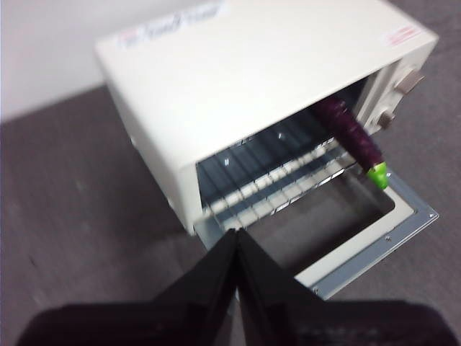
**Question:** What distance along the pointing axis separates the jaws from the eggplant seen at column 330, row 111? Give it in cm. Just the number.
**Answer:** 33.8

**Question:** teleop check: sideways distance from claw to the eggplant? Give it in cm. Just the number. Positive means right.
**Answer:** +12.6

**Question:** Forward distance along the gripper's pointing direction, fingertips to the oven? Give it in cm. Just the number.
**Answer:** 25.7

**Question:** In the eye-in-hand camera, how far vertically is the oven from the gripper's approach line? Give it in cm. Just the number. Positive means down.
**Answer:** -4.0

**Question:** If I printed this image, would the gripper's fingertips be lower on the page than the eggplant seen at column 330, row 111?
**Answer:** yes

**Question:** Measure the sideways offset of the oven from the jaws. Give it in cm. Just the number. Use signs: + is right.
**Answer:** -2.3

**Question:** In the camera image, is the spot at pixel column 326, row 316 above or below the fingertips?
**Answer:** below

